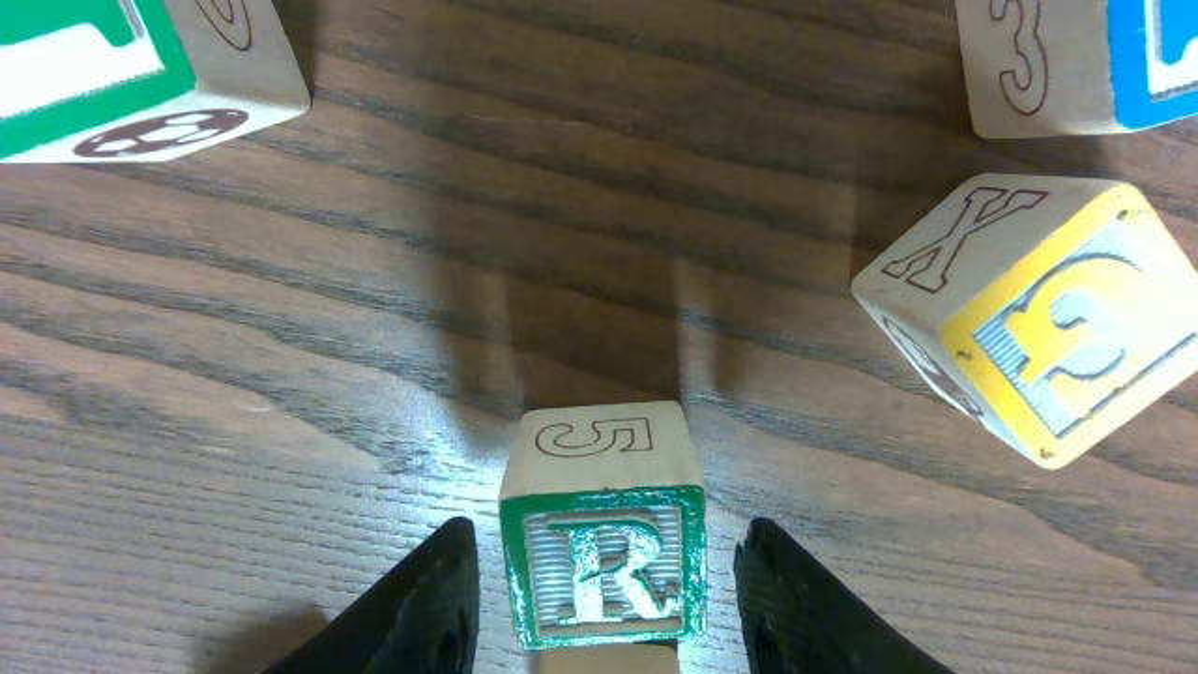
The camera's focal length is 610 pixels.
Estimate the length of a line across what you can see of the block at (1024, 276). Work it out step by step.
Physical size ≈ 4.1 cm
Endpoints: (955, 193), (1137, 412)
Size in the image = √((1137 - 955)² + (412 - 193)²) = 285 px
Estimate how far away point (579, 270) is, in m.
0.108
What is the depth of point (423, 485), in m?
0.120
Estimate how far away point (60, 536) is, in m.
0.123
